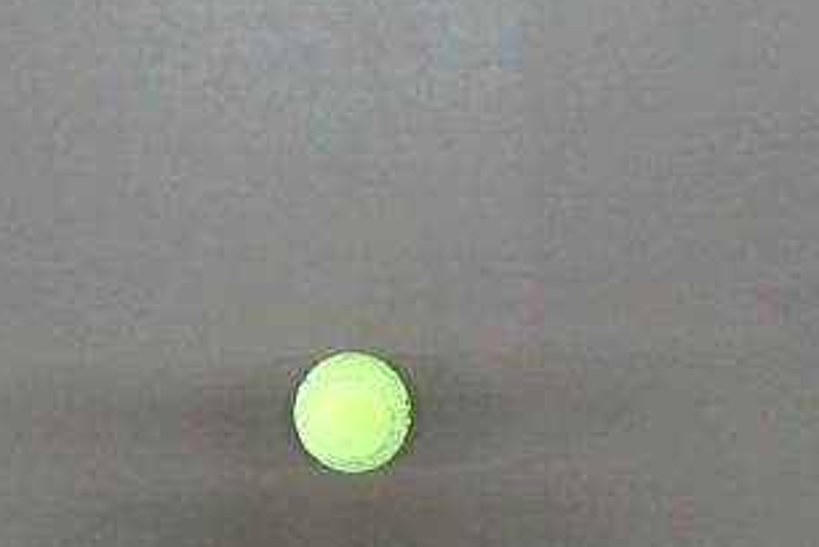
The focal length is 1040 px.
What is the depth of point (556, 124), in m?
0.592
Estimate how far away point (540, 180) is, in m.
0.595
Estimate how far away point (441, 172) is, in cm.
59.6
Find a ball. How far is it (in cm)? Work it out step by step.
Position in the image: (353, 409)
Opposite edges: (292, 413), (412, 413)
Size in pixels = 412 - 292 = 120 px
True size ≈ 6.6 cm
Distance = focal length * true size / size in pixels = 1040 * 6.6 / 120 = 57.2 cm
